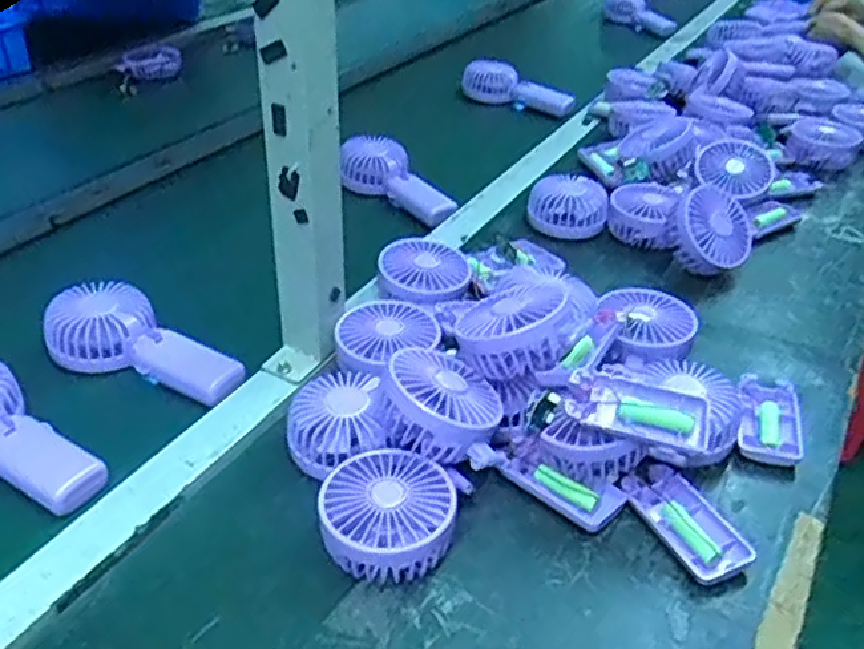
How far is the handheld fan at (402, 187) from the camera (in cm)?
94.6
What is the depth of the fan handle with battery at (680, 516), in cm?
52.8
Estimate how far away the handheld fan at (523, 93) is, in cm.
121.9
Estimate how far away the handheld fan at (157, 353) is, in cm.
65.1
